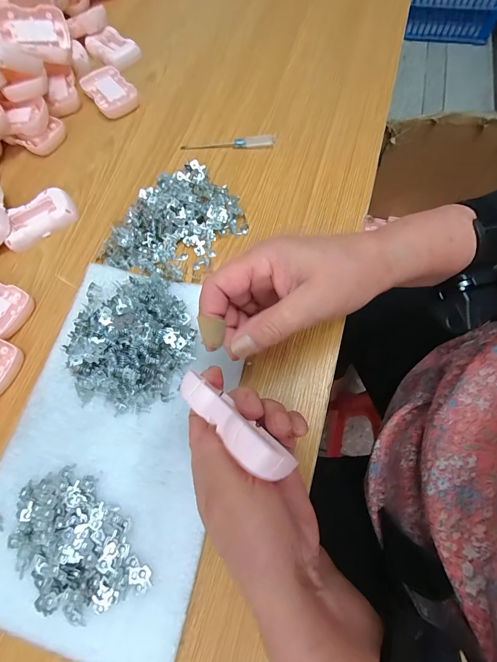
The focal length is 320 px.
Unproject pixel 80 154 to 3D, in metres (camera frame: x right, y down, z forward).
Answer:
(-0.221, -0.233, 0.417)

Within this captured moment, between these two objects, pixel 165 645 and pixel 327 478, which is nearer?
pixel 165 645

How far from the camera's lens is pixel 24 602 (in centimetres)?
23.8

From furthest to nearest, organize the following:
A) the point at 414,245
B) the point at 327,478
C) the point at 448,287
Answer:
the point at 327,478
the point at 448,287
the point at 414,245

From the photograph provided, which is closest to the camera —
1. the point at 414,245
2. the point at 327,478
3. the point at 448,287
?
the point at 414,245

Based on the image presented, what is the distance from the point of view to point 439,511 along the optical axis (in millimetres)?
248

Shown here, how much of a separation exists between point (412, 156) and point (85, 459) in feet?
3.446

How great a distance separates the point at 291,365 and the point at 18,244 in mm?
333

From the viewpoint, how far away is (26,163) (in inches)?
16.47

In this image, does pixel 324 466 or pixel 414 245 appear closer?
pixel 414 245

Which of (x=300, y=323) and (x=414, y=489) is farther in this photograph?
(x=414, y=489)

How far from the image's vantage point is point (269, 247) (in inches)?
8.16

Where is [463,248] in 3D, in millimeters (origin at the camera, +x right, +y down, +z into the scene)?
(153, -59, 226)

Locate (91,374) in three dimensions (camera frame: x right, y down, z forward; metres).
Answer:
(-0.140, 0.039, 0.282)

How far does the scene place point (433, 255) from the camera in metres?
0.218

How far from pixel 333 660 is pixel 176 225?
0.366 metres

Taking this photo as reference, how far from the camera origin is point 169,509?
252mm

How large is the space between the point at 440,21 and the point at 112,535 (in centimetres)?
226.1

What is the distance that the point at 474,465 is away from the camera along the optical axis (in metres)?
0.239

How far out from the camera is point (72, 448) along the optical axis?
0.276 meters

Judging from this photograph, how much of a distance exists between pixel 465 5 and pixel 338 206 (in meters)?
1.944

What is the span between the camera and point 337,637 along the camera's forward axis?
0.184m

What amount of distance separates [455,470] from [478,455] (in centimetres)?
2.3
